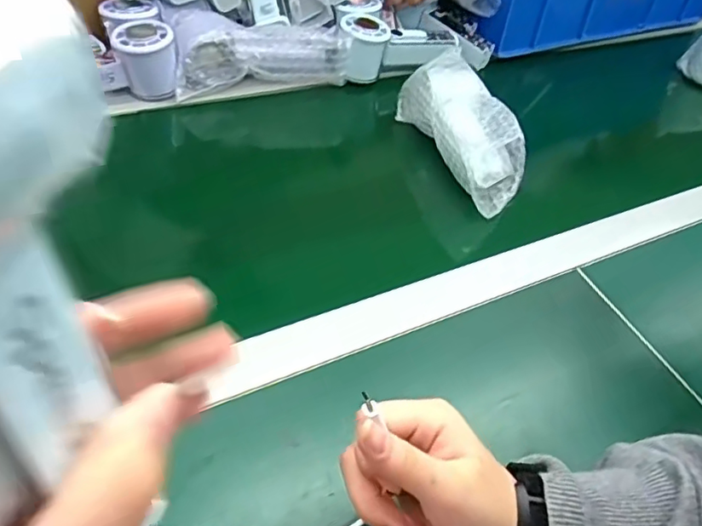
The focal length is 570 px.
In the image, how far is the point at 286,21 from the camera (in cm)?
64.2

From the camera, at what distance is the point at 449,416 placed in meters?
0.28

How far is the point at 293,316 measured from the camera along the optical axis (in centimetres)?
100.7

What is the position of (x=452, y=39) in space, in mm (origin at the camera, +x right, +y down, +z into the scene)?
(126, -276, 695)

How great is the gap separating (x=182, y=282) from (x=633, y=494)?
0.850 ft

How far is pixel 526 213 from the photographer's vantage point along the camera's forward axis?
1.03 meters

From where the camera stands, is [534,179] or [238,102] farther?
[534,179]

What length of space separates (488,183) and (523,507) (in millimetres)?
288

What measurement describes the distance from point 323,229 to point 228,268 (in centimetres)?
18.5

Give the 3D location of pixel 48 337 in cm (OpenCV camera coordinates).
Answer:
(-6.2, 1.5, 12.2)

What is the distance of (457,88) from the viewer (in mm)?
570

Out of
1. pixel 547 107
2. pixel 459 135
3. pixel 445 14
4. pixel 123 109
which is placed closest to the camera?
pixel 459 135

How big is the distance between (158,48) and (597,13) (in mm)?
588

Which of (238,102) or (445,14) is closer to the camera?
(238,102)

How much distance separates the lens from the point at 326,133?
69.7cm

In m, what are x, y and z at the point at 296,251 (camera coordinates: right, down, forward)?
(-0.092, -0.020, 0.983)

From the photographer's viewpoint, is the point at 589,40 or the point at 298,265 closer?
the point at 589,40

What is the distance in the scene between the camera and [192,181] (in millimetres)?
963

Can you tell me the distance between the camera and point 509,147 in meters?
0.55

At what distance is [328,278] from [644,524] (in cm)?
72.8

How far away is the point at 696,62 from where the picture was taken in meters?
0.78

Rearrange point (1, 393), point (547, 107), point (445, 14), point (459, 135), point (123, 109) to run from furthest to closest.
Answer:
1. point (547, 107)
2. point (445, 14)
3. point (123, 109)
4. point (459, 135)
5. point (1, 393)

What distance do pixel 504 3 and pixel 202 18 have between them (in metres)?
0.36
